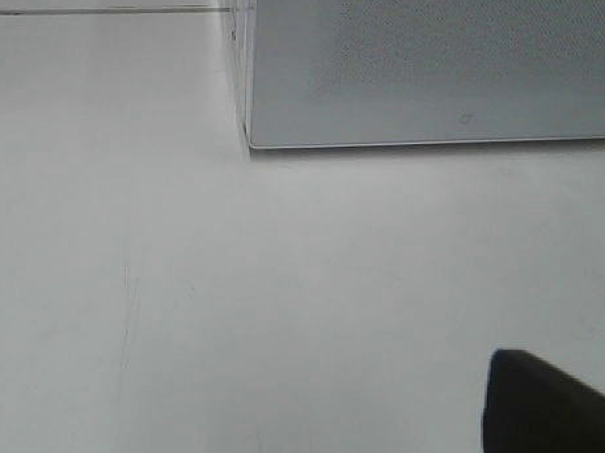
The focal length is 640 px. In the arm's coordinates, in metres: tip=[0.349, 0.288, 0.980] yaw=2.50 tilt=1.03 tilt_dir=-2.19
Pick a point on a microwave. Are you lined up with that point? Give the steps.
Microwave: pixel (356, 54)
Spot straight below the gripper: below the picture
Error right in the picture ≈ 0.085 m
Error up in the picture ≈ 0.343 m
Picture right, in the arm's axes = (cos(yaw), sin(yaw)) = (cos(2.50), sin(2.50)) = (-0.801, 0.598)
Picture up, in the arm's axes = (-sin(yaw), cos(yaw)) = (-0.598, -0.801)
Move = error right × picture right + error up × picture up = 0.085 × (-0.801, 0.598) + 0.343 × (-0.598, -0.801) = (-0.273, -0.224) m
Goal = tip + move = (0.349, 0.288) + (-0.273, -0.224) = (0.076, 0.064) m
Length of the move = √((-0.273)² + (-0.224)²) = 0.353 m
Lined up (within 0.02 m)? 0.353 ≥ 0.02, so no
